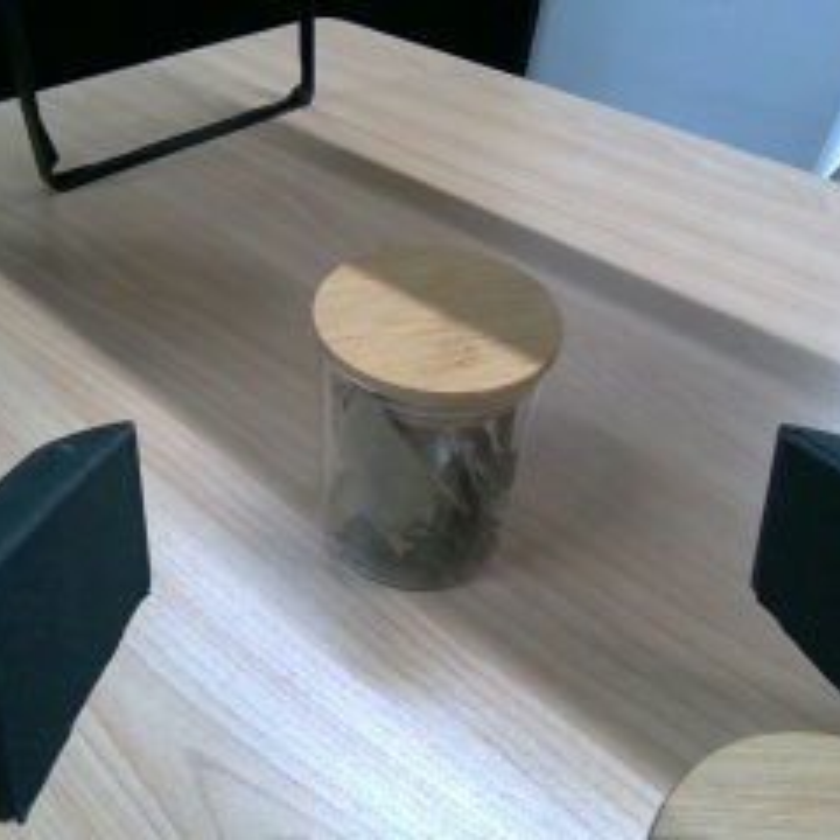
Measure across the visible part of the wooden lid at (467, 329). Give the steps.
True size ≈ 6.4 cm
Edges: (320, 329), (561, 329)
Apparent size = 561 − 320 = 241 px
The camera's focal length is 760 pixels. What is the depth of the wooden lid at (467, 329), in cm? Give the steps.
Distance from the camera = focal length × true size ÷ apparent size = 760 × 6.4 ÷ 241 = 20.2 cm
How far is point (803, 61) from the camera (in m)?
1.514
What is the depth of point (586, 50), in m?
1.753
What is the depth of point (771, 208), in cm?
44.2
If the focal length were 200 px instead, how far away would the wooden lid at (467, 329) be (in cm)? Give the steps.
Distance from the camera = focal length × true size ÷ apparent size = 200 × 6.4 ÷ 241 = 5.3 cm
